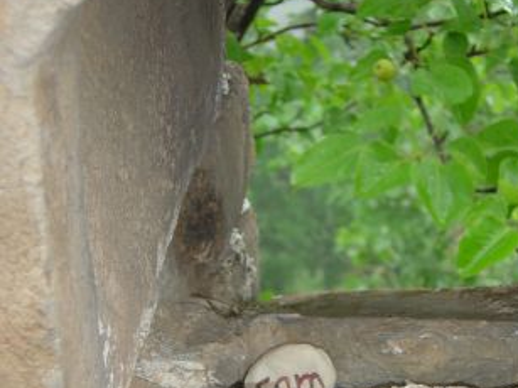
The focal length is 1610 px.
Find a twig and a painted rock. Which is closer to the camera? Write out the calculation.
Twig: at (422, 103), depth ≈ 177.7 cm
Painted rock: at (292, 371), depth ≈ 133.9 cm
Comparison: 133.9 < 177.7
Closer: painted rock
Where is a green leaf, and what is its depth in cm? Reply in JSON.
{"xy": [328, 161], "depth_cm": 140.1}
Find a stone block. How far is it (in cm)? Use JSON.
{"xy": [348, 344], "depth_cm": 140.0}
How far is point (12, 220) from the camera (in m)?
1.015
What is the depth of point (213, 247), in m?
1.543
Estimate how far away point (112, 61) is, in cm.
115.7
